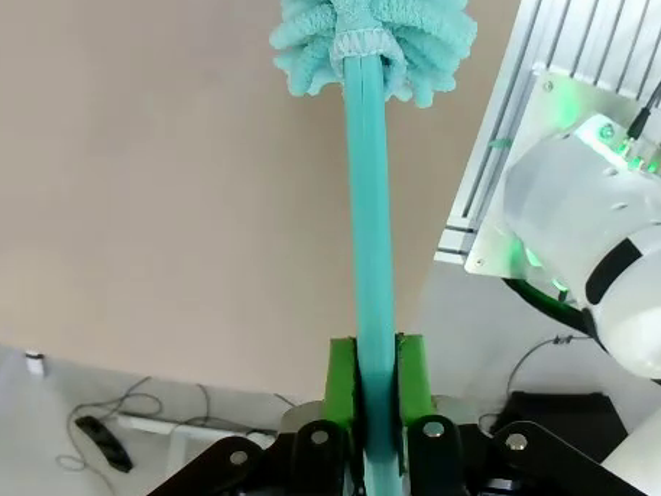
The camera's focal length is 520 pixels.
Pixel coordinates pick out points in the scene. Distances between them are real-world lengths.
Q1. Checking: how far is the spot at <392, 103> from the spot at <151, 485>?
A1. about 229.8 centimetres

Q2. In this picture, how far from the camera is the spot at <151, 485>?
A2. about 212.2 centimetres

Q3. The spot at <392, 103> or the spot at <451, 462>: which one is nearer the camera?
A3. the spot at <451, 462>

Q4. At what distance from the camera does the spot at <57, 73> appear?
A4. about 31.1 centimetres

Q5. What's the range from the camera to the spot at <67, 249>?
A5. about 39.0 centimetres

